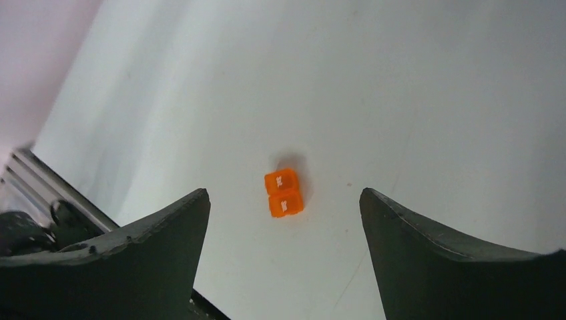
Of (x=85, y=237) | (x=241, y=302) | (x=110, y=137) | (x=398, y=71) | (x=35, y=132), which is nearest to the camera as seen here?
(x=398, y=71)

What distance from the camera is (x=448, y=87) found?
0.34 meters

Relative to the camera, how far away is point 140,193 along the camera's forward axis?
480 mm

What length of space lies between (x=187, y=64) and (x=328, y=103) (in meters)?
0.26

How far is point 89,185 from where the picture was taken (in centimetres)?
52.5

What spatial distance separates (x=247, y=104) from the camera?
1.417 feet

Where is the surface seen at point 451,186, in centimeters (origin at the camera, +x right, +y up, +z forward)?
(18.7, -2.8, 32.1)

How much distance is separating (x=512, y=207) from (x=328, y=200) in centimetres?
19.6

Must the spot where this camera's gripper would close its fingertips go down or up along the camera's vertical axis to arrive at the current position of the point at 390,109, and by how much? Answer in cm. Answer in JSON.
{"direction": "up", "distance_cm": 8.2}

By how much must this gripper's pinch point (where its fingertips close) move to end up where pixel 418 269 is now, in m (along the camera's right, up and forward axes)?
(0.040, -0.015, -0.064)

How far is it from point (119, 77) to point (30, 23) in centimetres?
20.8

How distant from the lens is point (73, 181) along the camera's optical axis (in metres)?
0.54

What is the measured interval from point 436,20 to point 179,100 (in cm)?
39.4

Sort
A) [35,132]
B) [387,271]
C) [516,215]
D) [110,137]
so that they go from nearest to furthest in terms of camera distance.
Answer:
[387,271] → [516,215] → [110,137] → [35,132]

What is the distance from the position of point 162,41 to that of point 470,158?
0.52m

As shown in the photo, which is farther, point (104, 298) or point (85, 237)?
point (85, 237)

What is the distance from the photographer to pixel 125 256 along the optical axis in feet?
0.24

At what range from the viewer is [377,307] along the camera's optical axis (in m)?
0.33

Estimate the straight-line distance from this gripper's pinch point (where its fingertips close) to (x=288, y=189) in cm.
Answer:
21.7

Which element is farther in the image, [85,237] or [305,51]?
[85,237]

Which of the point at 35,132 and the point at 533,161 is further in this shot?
the point at 35,132

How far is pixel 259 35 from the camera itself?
442 millimetres

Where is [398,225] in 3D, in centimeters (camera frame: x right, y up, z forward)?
(3.9, -2.2, 10.0)

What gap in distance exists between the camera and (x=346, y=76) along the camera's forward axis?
0.38 m

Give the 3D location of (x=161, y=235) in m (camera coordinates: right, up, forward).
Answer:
(-0.040, -0.024, 0.092)

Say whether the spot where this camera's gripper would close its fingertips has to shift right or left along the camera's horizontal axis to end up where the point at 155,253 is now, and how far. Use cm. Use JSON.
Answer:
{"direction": "left", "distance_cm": 4.0}

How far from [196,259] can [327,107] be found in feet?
0.98
